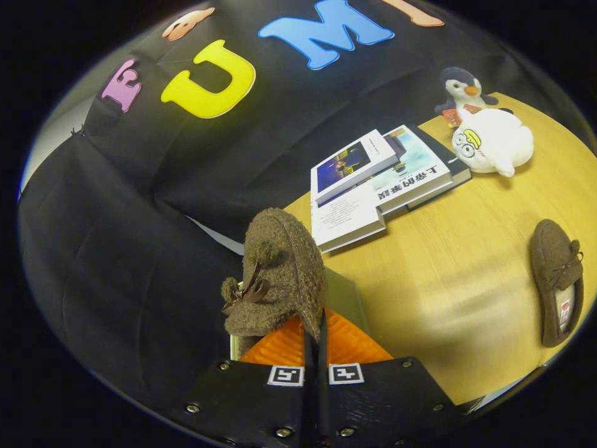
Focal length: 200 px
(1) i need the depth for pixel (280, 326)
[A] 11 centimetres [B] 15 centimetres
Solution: A
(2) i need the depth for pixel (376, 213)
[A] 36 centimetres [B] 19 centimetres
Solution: A
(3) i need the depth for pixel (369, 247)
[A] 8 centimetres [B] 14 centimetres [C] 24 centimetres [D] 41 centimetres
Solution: D
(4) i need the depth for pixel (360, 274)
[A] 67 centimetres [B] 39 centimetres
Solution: B
